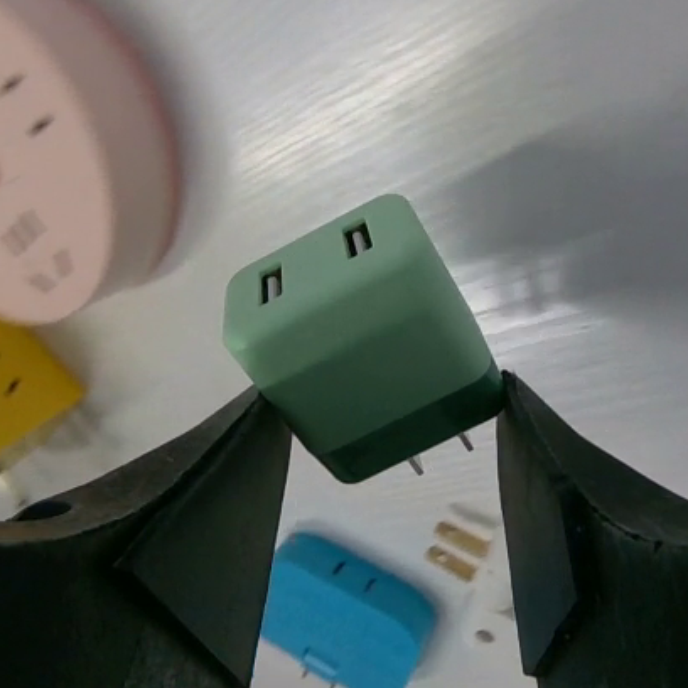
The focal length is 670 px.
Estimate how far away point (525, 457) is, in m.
0.100
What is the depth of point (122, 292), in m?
0.226
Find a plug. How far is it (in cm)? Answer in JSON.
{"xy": [353, 327], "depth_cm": 11.5}
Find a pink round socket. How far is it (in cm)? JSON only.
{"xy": [22, 154], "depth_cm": 17.6}
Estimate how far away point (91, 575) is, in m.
0.058
